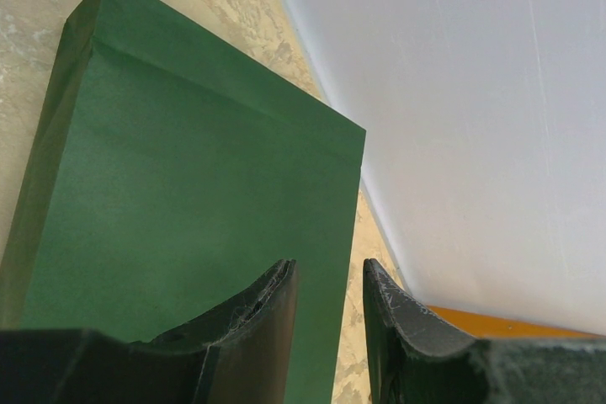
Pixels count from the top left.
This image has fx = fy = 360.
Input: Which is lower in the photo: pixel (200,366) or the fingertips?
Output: Pixel (200,366)
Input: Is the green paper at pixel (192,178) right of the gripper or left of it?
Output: Left
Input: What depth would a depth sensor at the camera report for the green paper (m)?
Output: 0.222 m
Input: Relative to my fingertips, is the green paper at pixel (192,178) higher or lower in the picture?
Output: Higher
